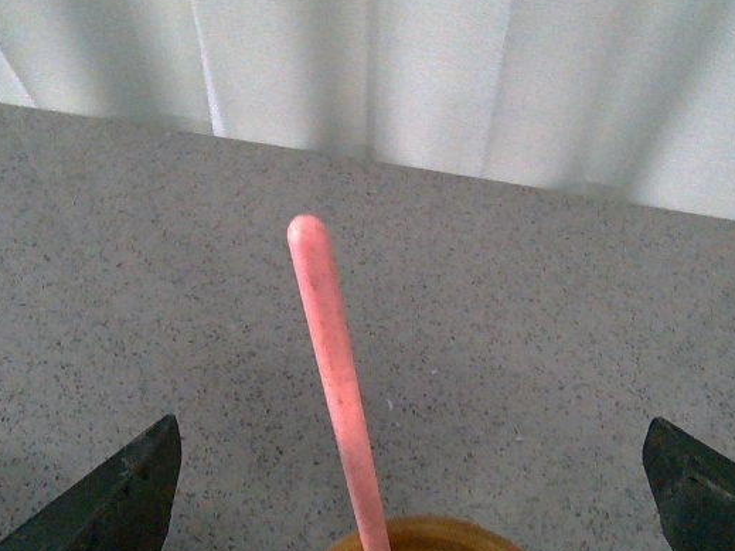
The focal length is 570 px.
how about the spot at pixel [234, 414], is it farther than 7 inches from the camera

Yes.

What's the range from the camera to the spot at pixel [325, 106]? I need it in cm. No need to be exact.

43

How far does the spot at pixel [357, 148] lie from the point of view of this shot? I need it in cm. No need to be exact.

47

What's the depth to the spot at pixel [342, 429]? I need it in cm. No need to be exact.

11

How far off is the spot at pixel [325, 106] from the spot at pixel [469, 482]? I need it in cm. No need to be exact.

29

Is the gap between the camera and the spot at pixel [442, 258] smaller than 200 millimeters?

No.

